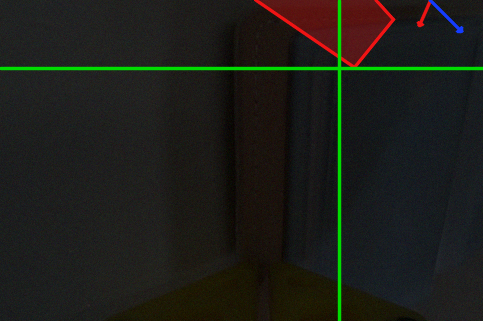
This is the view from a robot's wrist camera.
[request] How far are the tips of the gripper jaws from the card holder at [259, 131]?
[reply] About 1.6 in.
